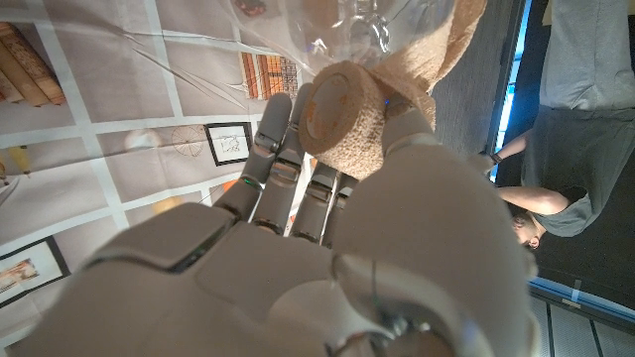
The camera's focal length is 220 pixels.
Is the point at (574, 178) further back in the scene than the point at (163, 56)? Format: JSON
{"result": true}
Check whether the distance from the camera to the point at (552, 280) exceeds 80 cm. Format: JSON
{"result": true}
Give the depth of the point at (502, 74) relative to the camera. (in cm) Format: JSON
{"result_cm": 150}
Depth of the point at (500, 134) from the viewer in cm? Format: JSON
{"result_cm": 157}
